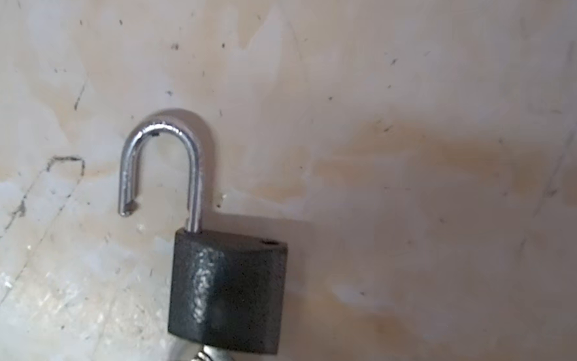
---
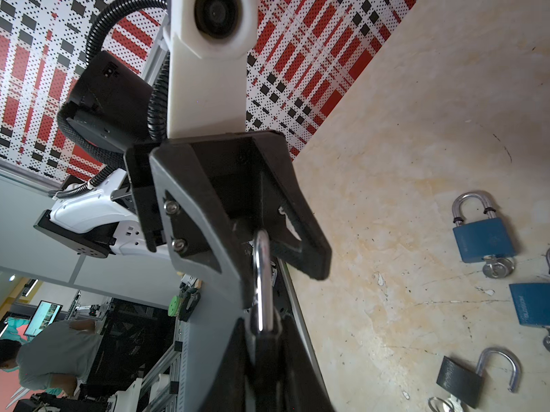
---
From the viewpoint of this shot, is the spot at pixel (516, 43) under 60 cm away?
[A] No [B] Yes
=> [B] Yes
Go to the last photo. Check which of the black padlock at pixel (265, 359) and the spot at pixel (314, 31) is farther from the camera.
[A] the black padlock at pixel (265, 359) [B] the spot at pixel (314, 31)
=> [B] the spot at pixel (314, 31)
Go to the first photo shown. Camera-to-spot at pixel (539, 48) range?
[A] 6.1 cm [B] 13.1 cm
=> [B] 13.1 cm
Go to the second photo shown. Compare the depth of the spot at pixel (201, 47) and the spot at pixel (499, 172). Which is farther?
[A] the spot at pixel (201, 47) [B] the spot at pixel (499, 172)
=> [B] the spot at pixel (499, 172)
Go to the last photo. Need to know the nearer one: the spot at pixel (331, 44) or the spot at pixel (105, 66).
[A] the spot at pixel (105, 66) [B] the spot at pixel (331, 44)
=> [A] the spot at pixel (105, 66)
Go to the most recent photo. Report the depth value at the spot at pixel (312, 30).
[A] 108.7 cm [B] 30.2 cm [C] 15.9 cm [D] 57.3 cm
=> [D] 57.3 cm
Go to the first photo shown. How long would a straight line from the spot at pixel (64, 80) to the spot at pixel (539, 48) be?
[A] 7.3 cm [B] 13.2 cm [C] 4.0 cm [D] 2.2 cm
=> [B] 13.2 cm
